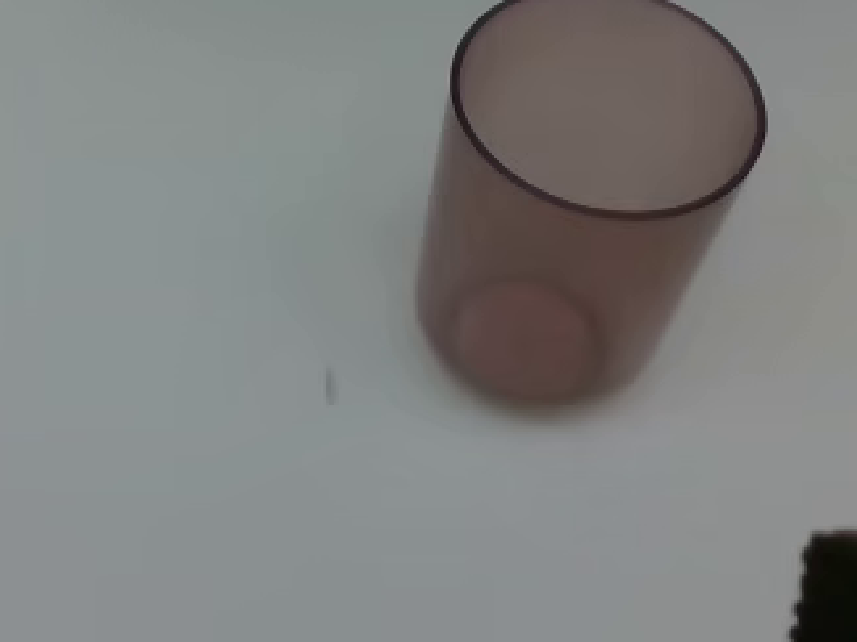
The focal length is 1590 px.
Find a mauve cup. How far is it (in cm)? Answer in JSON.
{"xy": [608, 117], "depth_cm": 38.8}
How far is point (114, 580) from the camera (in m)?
0.378
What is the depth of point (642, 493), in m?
0.397
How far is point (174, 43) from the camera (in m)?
0.485
